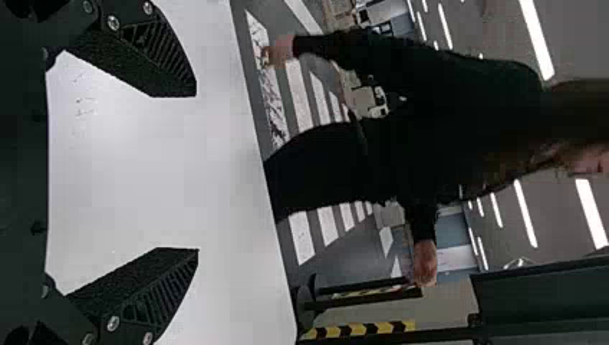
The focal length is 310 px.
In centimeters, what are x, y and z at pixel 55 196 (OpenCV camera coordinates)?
(-23.6, 2.3, 28.7)

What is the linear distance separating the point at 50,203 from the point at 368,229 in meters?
5.522

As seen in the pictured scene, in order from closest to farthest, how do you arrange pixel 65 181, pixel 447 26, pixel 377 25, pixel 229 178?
pixel 65 181, pixel 229 178, pixel 447 26, pixel 377 25

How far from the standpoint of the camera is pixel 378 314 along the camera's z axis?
8.063ft

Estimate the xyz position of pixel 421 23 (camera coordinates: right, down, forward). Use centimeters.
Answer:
(431.2, -567.3, 1192.7)

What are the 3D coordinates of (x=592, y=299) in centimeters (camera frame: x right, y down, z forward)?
(111.7, 50.8, 122.5)

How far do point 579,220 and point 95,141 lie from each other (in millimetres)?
4873

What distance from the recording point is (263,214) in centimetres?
63.5

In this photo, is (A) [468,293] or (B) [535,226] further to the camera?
(B) [535,226]

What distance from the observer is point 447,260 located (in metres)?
13.712

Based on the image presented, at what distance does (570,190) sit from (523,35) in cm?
202.7

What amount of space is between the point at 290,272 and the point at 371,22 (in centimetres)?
1450.0

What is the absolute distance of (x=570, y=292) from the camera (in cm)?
125.6

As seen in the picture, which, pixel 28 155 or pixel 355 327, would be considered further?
pixel 355 327

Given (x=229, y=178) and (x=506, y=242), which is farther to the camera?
(x=506, y=242)

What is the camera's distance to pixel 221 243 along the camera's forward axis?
0.492 m

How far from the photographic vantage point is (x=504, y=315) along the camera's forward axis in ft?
4.283

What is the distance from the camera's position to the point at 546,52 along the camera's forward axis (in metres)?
3.382

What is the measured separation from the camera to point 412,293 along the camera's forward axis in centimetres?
208.1

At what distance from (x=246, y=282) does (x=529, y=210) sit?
623.3 centimetres

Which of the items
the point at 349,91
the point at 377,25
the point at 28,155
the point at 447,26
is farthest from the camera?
the point at 377,25

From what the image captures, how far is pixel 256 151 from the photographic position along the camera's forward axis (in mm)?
676

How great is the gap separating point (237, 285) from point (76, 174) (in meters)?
0.289
